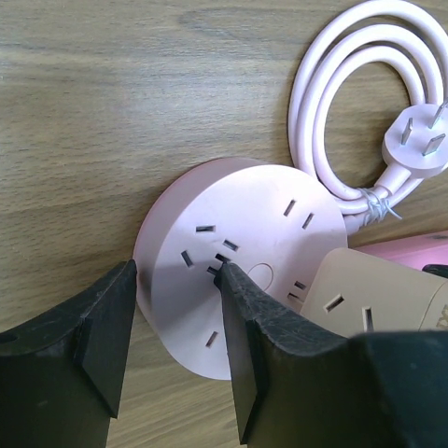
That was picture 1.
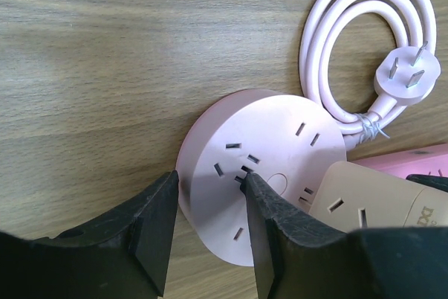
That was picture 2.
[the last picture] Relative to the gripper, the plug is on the right.
